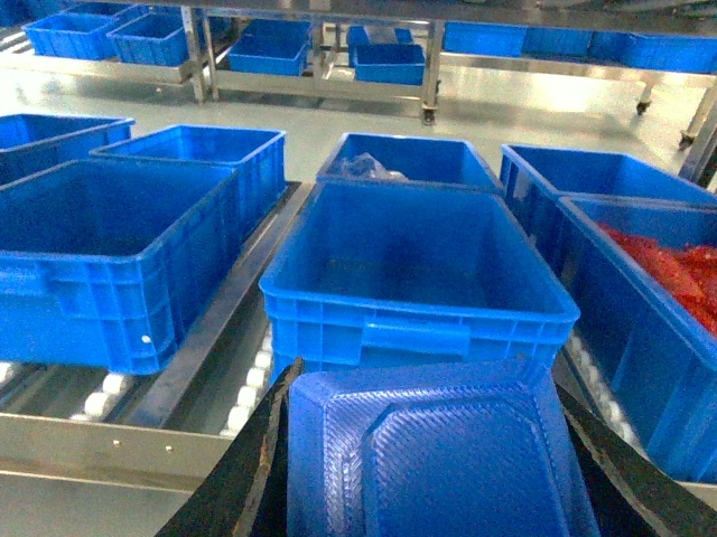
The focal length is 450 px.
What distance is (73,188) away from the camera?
829 millimetres

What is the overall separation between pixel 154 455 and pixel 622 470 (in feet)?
1.710

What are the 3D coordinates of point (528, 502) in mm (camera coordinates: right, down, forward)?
(22, 31, 62)

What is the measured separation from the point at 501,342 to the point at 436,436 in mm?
401

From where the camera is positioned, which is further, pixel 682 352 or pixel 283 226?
pixel 283 226

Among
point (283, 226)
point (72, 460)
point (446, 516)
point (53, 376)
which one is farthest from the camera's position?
point (283, 226)

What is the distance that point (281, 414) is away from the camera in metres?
0.078

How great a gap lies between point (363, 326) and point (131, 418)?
267 millimetres

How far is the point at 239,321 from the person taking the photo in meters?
0.686

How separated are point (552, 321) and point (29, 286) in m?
0.541

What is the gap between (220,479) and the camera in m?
0.066

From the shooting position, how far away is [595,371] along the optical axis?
62.3cm

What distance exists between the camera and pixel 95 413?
0.511m

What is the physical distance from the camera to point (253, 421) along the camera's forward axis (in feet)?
0.264

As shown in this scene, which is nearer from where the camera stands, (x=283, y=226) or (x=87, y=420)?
(x=87, y=420)

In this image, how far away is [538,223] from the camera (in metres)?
0.914

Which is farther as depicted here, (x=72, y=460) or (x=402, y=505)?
(x=72, y=460)

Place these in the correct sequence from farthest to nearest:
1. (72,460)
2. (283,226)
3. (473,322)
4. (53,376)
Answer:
1. (283,226)
2. (53,376)
3. (72,460)
4. (473,322)

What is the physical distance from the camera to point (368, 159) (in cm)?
103.5

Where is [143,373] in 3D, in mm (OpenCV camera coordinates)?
(-273, 114, 549)

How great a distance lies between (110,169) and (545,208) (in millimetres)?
834

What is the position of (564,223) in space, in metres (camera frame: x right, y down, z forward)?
(0.333, -0.097, 0.774)

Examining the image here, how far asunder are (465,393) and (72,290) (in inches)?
21.50
